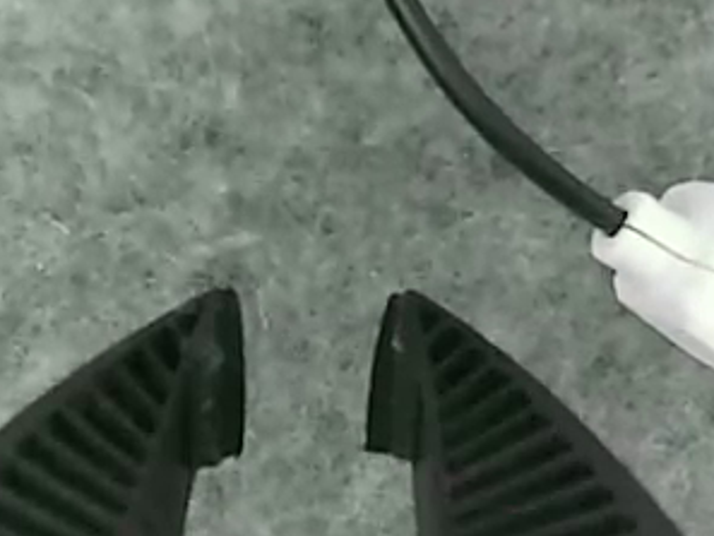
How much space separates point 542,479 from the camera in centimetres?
10.4

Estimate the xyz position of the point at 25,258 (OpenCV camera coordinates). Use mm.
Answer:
(-44, -1, 143)

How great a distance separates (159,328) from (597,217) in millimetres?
54

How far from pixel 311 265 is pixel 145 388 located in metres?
0.038

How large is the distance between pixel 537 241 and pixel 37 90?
7.0 cm

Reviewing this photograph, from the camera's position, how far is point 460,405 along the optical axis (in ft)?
0.373

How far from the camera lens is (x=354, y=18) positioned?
14.3cm

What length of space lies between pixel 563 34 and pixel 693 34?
0.018m

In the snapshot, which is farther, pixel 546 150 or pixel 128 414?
pixel 546 150

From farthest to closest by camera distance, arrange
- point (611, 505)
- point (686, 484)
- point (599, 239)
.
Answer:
point (686, 484), point (599, 239), point (611, 505)

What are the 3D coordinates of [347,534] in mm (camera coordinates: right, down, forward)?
(-1, 36, 152)

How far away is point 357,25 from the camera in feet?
0.469

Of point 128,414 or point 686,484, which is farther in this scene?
point 686,484

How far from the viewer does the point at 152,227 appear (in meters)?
0.144

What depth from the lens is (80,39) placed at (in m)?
0.140

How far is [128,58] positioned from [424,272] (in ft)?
0.161

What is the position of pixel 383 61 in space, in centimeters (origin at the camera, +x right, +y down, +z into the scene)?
(0.4, -2.8, 14.4)

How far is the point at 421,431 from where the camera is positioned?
0.113 m

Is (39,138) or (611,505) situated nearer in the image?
(611,505)

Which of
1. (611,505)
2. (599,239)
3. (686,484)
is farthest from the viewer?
(686,484)

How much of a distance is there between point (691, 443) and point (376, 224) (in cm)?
5.4

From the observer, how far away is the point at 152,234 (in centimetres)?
14.4

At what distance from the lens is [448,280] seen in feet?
0.488
